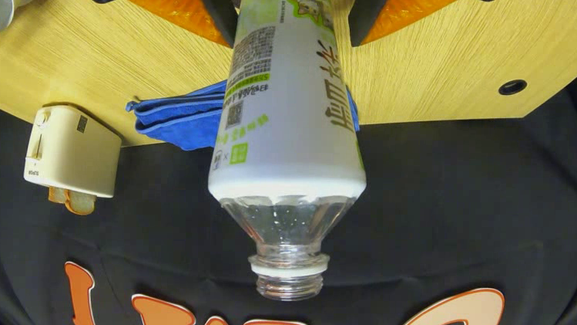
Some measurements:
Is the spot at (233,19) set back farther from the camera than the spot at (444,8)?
no
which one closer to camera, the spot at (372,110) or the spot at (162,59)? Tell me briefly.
The spot at (162,59).
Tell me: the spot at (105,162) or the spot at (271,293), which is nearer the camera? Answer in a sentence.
I'd say the spot at (271,293).
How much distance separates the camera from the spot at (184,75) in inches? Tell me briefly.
Somewhere near 10.2 inches.
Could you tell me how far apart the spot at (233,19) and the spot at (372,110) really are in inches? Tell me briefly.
roughly 11.9 inches
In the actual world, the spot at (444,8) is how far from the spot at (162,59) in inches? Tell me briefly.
Around 11.4 inches, point to point.
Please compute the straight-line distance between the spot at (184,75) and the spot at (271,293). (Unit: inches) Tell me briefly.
Roughly 10.8 inches.
